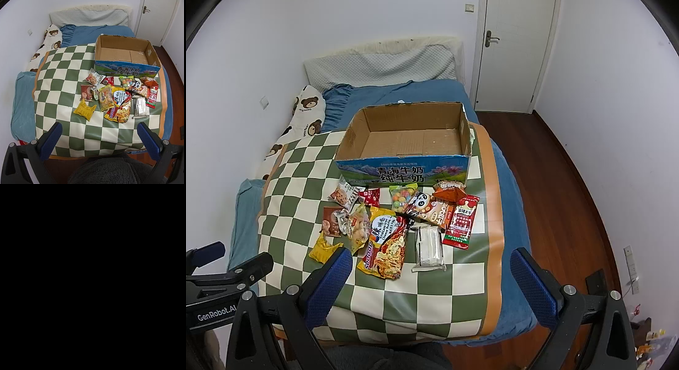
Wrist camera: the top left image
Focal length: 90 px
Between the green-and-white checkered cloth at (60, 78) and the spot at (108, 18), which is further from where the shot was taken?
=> spot at (108, 18)
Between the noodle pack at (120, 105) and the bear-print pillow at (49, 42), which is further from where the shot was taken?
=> bear-print pillow
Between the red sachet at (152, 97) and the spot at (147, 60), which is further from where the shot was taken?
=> spot at (147, 60)
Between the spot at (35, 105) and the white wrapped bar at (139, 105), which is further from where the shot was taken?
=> spot at (35, 105)
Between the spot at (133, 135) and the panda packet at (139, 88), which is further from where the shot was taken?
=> panda packet at (139, 88)
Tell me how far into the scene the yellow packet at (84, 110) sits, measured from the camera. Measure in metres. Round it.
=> 0.41
